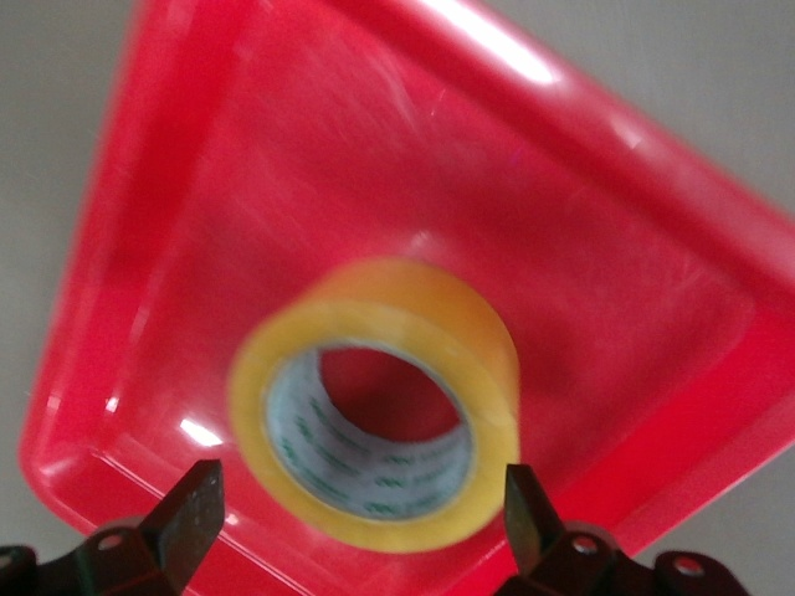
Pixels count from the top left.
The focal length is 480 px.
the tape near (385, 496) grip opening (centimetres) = 11
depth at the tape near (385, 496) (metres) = 0.20
